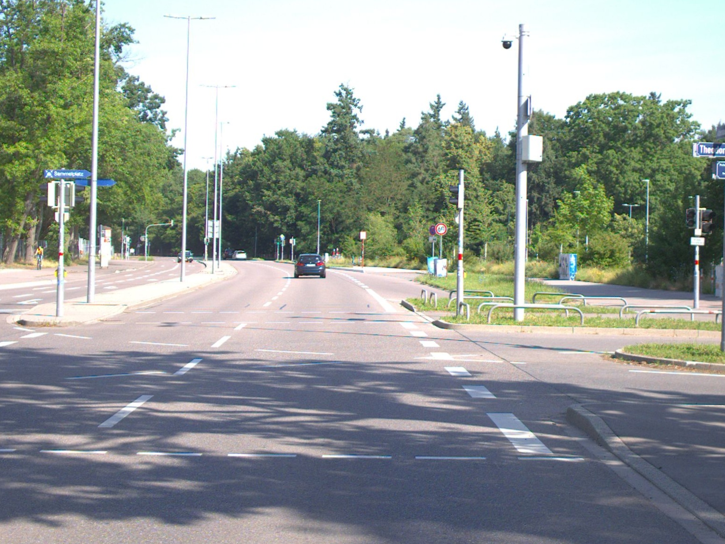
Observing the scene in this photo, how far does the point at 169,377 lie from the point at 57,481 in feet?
28.5

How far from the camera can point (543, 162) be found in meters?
32.8

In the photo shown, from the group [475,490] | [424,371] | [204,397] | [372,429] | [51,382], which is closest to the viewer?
[475,490]

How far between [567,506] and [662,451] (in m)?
2.86

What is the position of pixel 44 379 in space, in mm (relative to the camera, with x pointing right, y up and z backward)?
(-3703, -1239, -18841)

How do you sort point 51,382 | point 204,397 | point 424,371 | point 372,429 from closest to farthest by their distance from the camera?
point 372,429
point 204,397
point 51,382
point 424,371

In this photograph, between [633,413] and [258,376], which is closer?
[633,413]

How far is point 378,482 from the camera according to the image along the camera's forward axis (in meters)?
10.8

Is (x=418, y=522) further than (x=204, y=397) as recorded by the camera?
No

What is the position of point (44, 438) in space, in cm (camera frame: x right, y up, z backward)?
(-252, -132, -1282)

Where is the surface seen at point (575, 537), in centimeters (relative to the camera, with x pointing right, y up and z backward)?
(116, -143, -875)

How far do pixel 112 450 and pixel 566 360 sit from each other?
37.8ft

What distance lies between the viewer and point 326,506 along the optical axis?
9675 millimetres

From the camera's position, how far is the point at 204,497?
32.7 ft

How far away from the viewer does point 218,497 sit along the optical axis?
1005cm

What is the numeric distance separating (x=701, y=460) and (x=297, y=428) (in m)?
3.67

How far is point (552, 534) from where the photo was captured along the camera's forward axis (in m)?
8.79

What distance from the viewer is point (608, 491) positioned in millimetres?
10428

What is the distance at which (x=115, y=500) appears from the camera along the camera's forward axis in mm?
9769

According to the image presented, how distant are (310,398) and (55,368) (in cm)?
500

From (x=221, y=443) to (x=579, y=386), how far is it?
22.5 ft

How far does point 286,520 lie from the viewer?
924 cm

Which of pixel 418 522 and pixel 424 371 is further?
pixel 424 371
